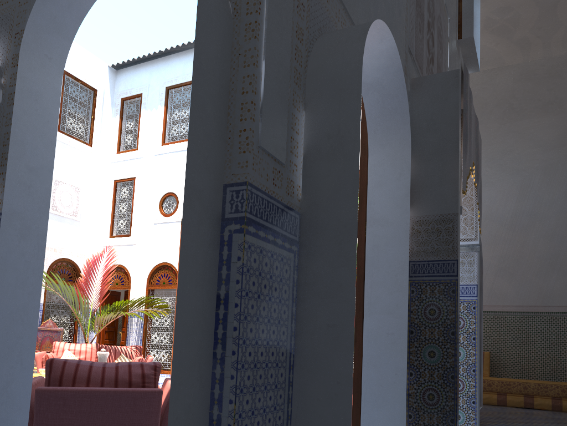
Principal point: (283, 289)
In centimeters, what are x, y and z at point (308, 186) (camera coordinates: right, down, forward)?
(8, -31, 145)

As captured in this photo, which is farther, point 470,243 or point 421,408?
point 470,243

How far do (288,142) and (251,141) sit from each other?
0.70 feet

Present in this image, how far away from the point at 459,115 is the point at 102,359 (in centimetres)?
345

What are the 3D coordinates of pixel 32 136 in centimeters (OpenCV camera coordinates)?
(-76, -46, 146)

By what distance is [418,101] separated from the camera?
285cm

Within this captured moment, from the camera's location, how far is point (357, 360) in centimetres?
225

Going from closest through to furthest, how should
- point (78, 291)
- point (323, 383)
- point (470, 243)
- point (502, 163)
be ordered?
point (323, 383), point (470, 243), point (78, 291), point (502, 163)

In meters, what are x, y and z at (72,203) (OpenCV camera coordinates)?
(-3.24, -1.33, 7.46)

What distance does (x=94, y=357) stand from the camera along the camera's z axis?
621 centimetres

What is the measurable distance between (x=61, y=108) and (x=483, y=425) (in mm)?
7141

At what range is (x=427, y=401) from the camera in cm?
263

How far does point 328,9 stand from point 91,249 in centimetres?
691

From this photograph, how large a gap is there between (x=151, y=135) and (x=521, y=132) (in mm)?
5746

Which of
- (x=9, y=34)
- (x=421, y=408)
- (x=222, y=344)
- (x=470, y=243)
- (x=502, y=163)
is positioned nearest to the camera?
(x=222, y=344)

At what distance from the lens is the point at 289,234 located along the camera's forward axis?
1.39m

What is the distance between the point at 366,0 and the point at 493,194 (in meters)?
6.16

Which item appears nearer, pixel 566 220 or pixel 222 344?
pixel 222 344

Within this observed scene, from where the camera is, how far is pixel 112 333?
794 centimetres

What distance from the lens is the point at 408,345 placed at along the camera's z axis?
8.88ft

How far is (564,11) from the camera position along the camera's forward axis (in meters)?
6.36

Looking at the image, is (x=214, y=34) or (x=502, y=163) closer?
(x=214, y=34)

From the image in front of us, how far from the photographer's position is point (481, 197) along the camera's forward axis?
11.9 ft
